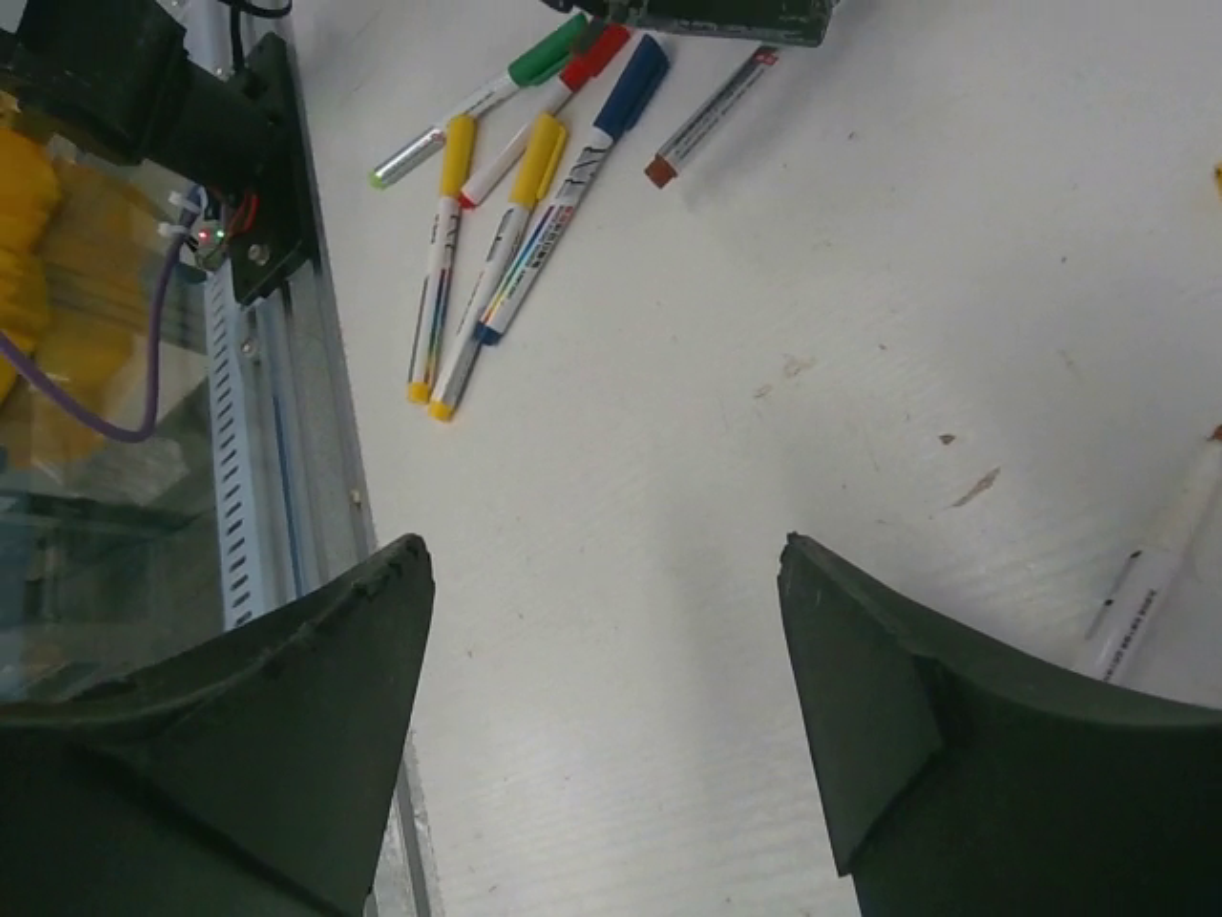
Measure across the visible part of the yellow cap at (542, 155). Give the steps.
Physical span ≈ 3.9 cm
Edge pixels: (525, 205), (555, 119)
Span in the image = √((555 − 525)² + (205 − 119)²) = 91 px
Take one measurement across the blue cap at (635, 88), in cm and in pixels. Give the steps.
Physical span ≈ 4.0 cm
Edge pixels: (608, 135), (660, 46)
Span in the image = √((660 − 608)² + (135 − 46)²) = 103 px
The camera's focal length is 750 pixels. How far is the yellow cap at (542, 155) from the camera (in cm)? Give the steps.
Distance = focal length × physical span ÷ span in the image = 750 × 3.9 ÷ 91 = 32.1 cm
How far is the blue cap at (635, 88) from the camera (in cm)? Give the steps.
Distance = focal length × physical span ÷ span in the image = 750 × 4.0 ÷ 103 = 29.1 cm
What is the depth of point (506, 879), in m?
0.262
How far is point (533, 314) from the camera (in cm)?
31.4
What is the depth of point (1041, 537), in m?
0.193
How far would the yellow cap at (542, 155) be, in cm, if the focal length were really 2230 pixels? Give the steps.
Distance = focal length × physical span ÷ span in the image = 2230 × 3.9 ÷ 91 = 95.6 cm
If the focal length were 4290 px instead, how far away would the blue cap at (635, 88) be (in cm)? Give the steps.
Distance = focal length × physical span ÷ span in the image = 4290 × 4.0 ÷ 103 = 166.6 cm
